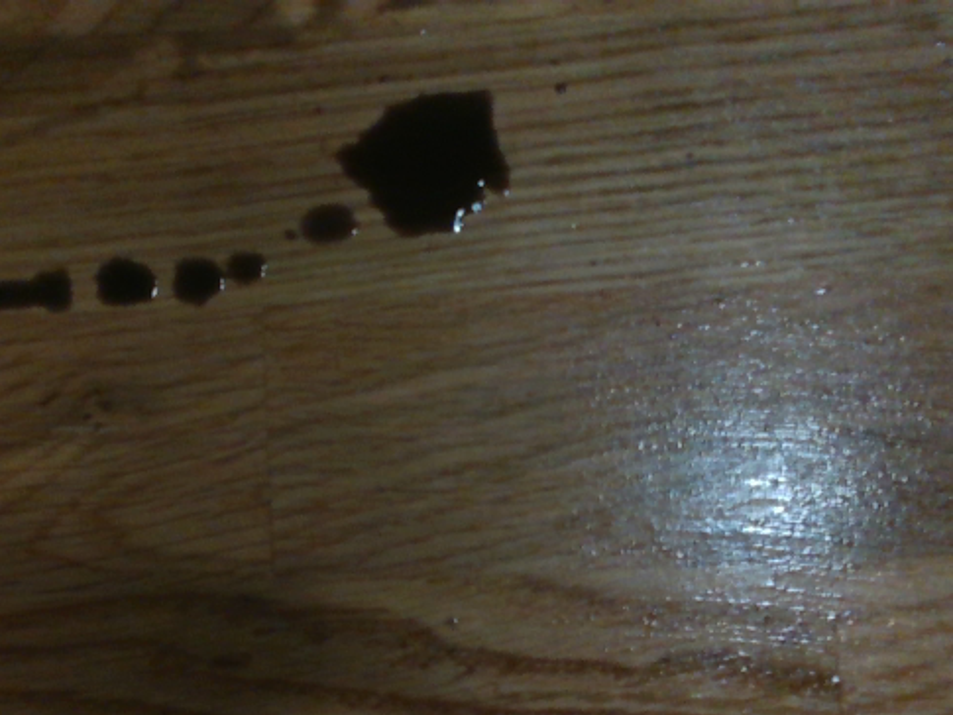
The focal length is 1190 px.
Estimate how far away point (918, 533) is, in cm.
21.1
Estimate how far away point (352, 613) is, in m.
0.212
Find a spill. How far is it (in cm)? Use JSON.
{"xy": [425, 158], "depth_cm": 21.5}
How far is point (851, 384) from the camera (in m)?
0.213
